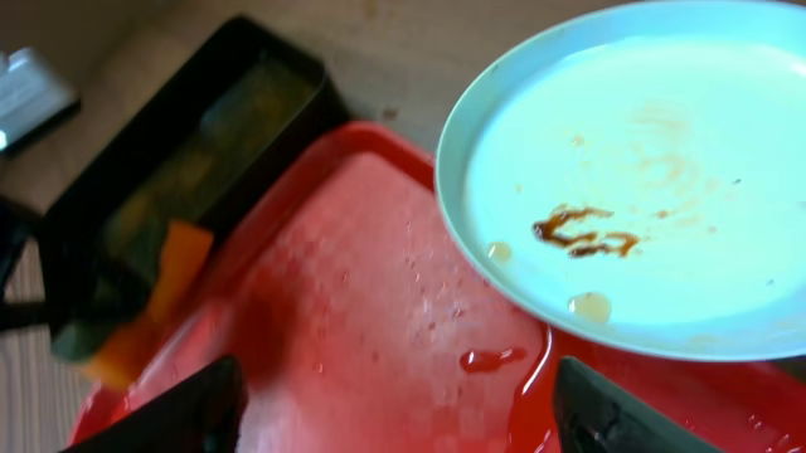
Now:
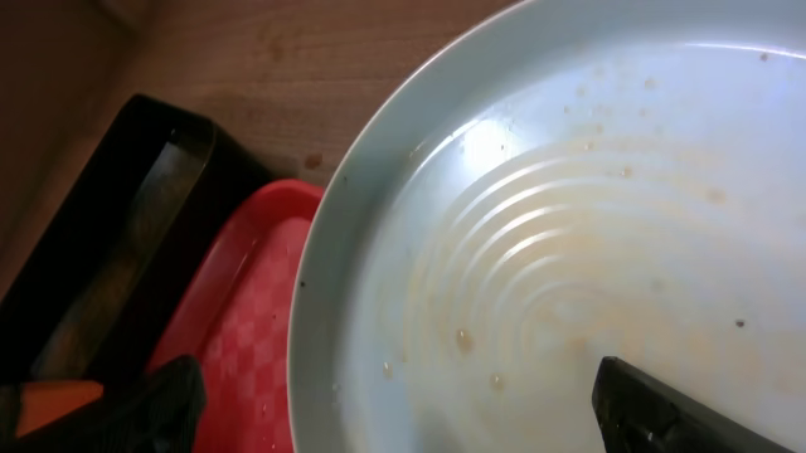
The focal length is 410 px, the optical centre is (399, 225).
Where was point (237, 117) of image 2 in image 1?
[324, 57]
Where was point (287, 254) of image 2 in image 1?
[358, 180]
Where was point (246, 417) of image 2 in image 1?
[307, 287]
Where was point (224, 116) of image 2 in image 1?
[312, 53]
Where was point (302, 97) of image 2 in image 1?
[389, 57]
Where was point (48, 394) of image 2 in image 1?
[179, 233]
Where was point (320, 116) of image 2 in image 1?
[402, 78]
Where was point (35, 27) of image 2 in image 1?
out of view
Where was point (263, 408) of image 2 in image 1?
[323, 284]
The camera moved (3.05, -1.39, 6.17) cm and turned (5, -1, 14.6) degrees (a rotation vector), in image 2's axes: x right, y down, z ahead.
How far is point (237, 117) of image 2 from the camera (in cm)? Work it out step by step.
In image 1: (324, 57)
Lens distortion: small
Without the rotation = (324, 57) rotated by (-5, 1, -14.6) degrees = (299, 120)
Disparity in x = 299 − 237 = 62 px
Pixels from centre = 299 − 399 = -100 px
Depth = (focal length × move right − pixels from centre × move ahead) ÷ disparity = (410 × 3.05 − (-100) × 6.17) ÷ 62 = (1250.5 − (-617)) ÷ 62 = 1867.5 ÷ 62 = 30.1 cm
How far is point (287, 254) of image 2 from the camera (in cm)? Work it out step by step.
In image 1: (358, 180)
Lens distortion: small
Without the rotation = (358, 180) rotated by (-5, 1, -14.6) degrees = (360, 226)
Disparity in x = 360 − 287 = 73 px
Pixels from centre = 360 − 399 = -39 px
Depth = (focal length × move right − pixels from centre × move ahead) ÷ disparity = (410 × 3.05 − (-39) × 6.17) ÷ 73 = (1250.5 − (-240.63)) ÷ 73 = 1491.13 ÷ 73 = 20.4 cm
